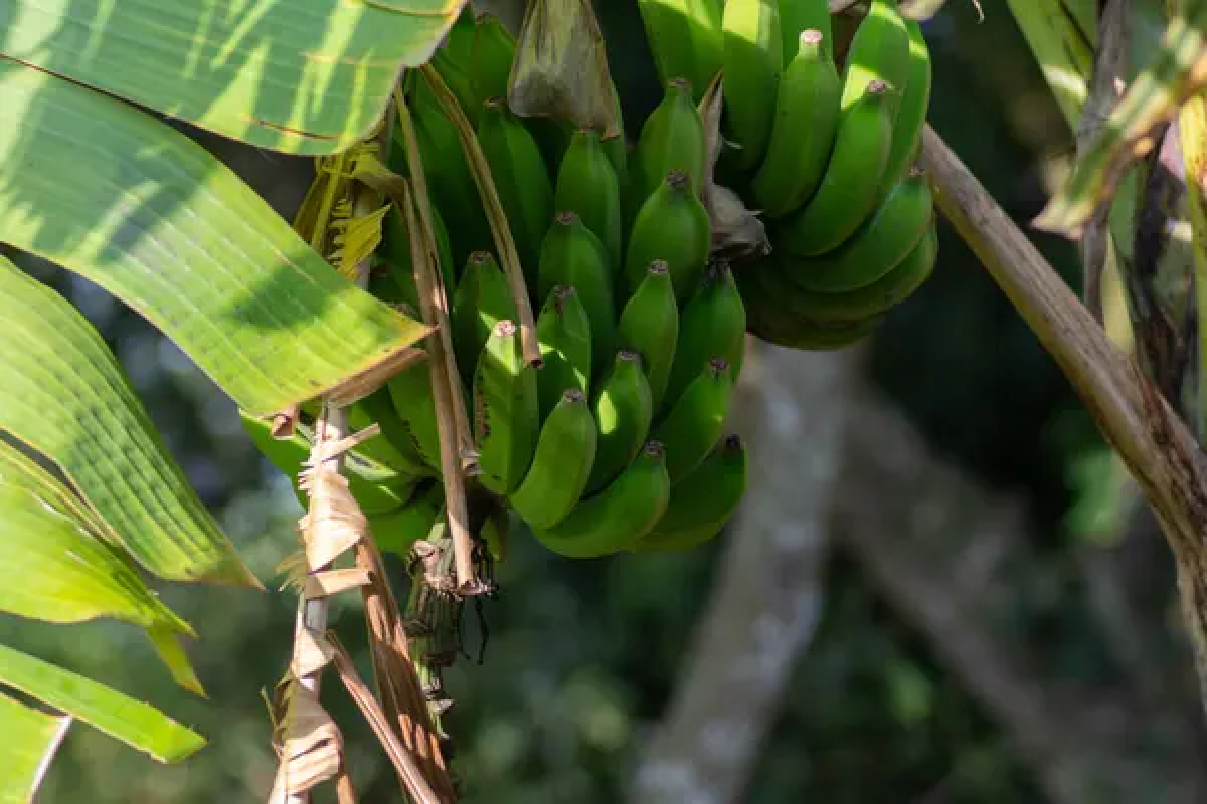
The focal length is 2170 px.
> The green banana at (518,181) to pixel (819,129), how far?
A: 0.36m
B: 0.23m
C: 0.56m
B
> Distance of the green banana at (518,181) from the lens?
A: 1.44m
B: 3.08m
A
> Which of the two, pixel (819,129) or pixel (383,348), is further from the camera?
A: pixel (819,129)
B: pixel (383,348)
A
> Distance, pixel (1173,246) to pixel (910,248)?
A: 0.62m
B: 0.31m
B
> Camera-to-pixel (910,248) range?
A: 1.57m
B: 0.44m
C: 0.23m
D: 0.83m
A
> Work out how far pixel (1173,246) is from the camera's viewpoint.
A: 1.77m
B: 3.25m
A
